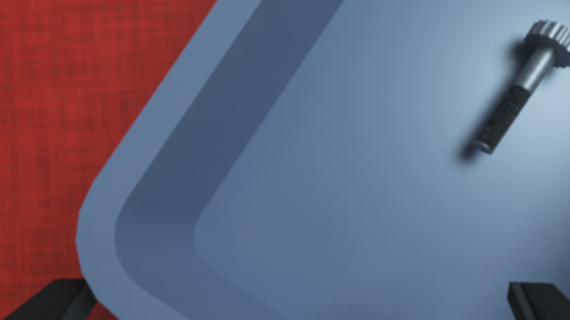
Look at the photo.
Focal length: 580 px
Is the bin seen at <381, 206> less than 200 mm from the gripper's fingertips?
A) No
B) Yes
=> B)
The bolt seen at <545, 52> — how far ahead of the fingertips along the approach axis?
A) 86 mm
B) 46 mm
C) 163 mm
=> A)
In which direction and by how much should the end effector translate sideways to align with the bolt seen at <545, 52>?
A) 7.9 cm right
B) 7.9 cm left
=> A)
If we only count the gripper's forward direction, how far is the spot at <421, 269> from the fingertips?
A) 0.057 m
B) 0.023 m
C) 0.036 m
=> A)
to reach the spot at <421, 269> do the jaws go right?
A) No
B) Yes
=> B)
